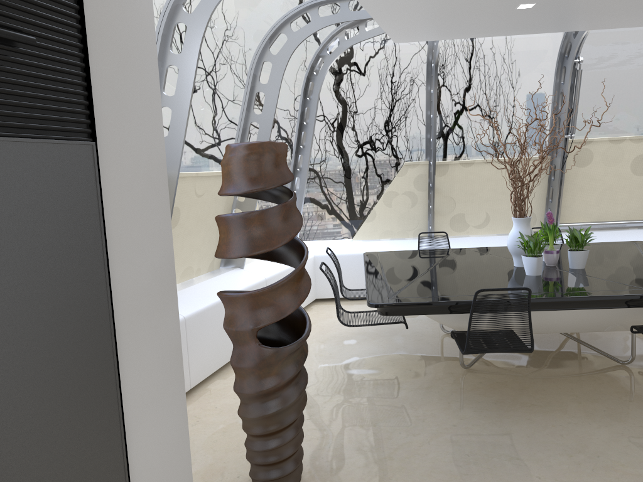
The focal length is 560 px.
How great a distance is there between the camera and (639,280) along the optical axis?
4073 millimetres

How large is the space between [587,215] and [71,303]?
276 inches

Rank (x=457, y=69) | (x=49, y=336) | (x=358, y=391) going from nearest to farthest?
(x=49, y=336), (x=358, y=391), (x=457, y=69)

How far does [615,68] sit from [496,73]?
1.40m

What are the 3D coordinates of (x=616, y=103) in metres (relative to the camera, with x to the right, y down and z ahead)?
(3.60, -1.68, 6.79)

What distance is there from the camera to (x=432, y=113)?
6759 mm

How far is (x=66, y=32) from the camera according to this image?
1.78 metres

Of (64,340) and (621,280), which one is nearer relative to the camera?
(64,340)

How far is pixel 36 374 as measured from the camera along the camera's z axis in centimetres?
164

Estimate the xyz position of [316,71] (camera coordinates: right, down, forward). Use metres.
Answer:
(-0.06, -2.05, 6.73)

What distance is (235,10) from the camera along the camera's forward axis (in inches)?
180

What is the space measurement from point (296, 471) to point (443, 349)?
8.14 feet

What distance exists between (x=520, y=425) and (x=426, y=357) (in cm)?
142

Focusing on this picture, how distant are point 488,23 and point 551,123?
2435mm

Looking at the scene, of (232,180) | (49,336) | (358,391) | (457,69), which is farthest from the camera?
(457,69)

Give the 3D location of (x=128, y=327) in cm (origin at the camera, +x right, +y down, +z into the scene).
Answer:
(-72, 32, 207)

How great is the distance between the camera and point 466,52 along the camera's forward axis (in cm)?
654

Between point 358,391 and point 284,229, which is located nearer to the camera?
point 284,229

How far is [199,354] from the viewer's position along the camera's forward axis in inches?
174

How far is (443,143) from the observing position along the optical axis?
7080 mm

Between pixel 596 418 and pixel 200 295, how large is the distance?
3.10m

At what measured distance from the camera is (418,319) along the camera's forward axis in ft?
20.2

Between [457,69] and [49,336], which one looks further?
[457,69]
